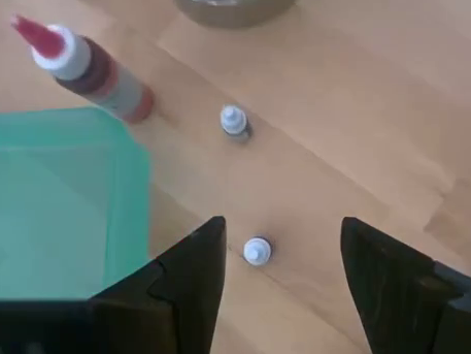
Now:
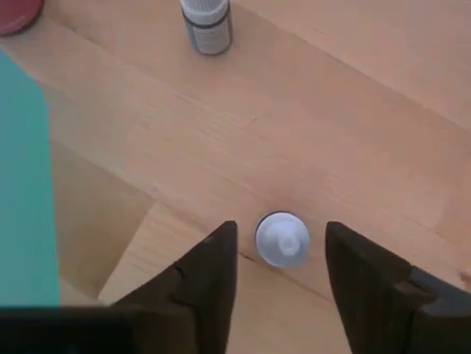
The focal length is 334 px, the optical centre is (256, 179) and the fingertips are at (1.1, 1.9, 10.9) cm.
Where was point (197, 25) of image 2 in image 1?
[229, 134]
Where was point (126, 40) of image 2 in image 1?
[194, 130]
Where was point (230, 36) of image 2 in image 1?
[248, 135]
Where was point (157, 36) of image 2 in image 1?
[210, 129]
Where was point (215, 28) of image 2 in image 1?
[238, 136]
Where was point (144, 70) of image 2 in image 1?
[202, 148]
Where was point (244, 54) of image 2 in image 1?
[256, 143]
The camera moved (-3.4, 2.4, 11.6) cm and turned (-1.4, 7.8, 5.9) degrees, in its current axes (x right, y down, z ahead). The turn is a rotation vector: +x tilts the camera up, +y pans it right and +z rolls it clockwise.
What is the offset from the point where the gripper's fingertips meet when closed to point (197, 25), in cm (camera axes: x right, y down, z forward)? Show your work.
In image 1: (229, 134)
Lens distortion: small
Without the rotation = (229, 134) rotated by (1.4, -7.8, -5.9) degrees = (177, 130)
Shift in y = 130 - 25 = 105 px
Pixels from centre = 130 - 179 = -49 px
Depth = (focal length × move down - pixels from centre × move ahead) / shift = (334 × 2.4 - (-49) × 11.6) / 105 = (801.6 - (-568.4)) / 105 = 1370 / 105 = 13.0 cm
Right of the camera = (x - centre x) × depth / focal length = (197 - 256) × 13.0 / 334 = -2.3 cm
Down from the camera = (y - centre y) × depth / focal length = (25 - 179) × 13.0 / 334 = -6.0 cm
From the fingertips = (right, down, depth) - fingertips = (-2.3, -6.0, 13.0) - (1.1, 1.9, 10.9) = (-3.4, -7.9, 2.1) cm
Between the fingers? no
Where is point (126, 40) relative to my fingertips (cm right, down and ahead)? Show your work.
In image 1: (194, 130)
Lens distortion: small
Without the rotation = (194, 130) rotated by (1.4, -7.8, -5.9) degrees = (140, 129)
Shift in y = 129 - 40 = 89 px
Pixels from centre = 129 - 179 = -50 px
Depth = (focal length × move down - pixels from centre × move ahead) / shift = (334 × 2.4 - (-50) × 11.6) / 89 = (801.6 - (-580)) / 89 = 1381.6 / 89 = 15.5 cm
Right of the camera = (x - centre x) × depth / focal length = (126 - 256) × 15.5 / 334 = -6.0 cm
Down from the camera = (y - centre y) × depth / focal length = (40 - 179) × 15.5 / 334 = -6.5 cm
From the fingertips = (right, down, depth) - fingertips = (-6.0, -6.5, 15.5) - (1.1, 1.9, 10.9) = (-7.1, -8.4, 4.6) cm
Between the fingers? no
